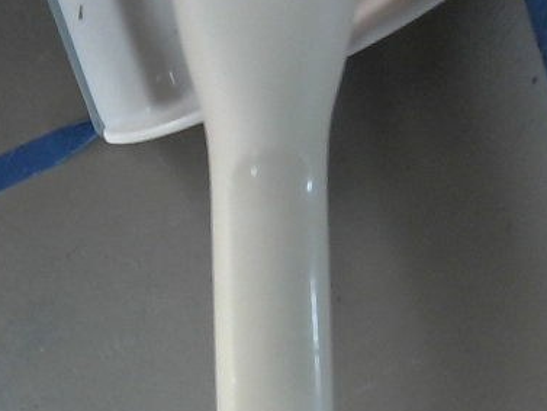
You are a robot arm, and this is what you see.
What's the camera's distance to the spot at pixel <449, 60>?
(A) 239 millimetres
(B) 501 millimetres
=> (A) 239 millimetres
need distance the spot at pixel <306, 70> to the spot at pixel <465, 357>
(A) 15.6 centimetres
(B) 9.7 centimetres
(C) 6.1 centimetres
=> (A) 15.6 centimetres
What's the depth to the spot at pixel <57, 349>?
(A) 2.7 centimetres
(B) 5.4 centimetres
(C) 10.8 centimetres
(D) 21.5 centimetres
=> (D) 21.5 centimetres
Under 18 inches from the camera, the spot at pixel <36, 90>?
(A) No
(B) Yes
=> (B) Yes
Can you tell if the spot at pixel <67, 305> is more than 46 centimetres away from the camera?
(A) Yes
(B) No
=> (B) No
